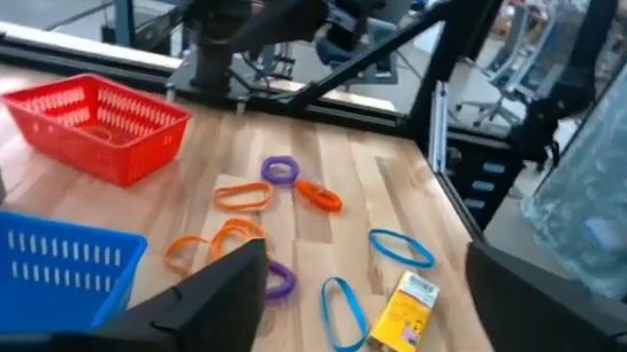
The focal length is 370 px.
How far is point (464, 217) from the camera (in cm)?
49.9
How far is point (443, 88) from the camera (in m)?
0.610
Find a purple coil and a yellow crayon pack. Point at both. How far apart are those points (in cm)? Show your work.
Purple coil: at (280, 180), depth ~ 45.7 cm
Yellow crayon pack: at (397, 329), depth ~ 30.3 cm
Offset in the image plane ~ 17.5 cm
Depth offset = 45.7 - 30.3 = 15.4 cm
Total distance = sqrt(offset in the image plane**2 + depth offset**2) = sqrt(17.5**2 + 15.4**2) = 23.3 cm
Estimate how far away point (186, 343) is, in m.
0.061
